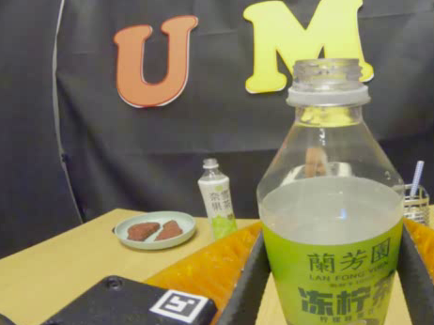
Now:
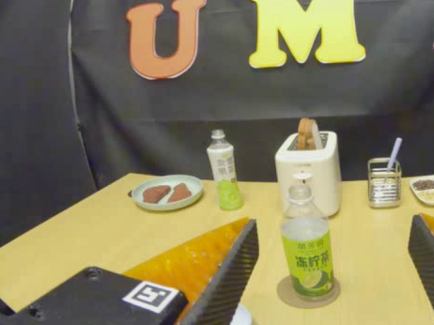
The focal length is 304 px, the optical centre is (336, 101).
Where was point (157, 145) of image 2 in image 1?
[145, 178]
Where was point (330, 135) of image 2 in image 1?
[341, 165]
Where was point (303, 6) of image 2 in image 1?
[303, 24]
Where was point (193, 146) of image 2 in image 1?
[184, 180]
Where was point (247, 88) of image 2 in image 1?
[244, 116]
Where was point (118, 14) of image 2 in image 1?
[106, 37]
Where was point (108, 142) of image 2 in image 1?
[94, 173]
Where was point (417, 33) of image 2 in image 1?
[427, 47]
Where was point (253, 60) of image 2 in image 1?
[249, 85]
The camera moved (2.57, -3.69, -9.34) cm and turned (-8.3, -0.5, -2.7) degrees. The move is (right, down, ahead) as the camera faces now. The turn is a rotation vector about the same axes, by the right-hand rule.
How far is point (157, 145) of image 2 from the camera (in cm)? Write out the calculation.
In image 1: (145, 178)
Lens distortion: too large to triangulate
Depth by eye ≈ 84.1 cm
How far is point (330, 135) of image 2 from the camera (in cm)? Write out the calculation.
In image 1: (341, 165)
Lens distortion: too large to triangulate
Depth by eye ≈ 72.5 cm
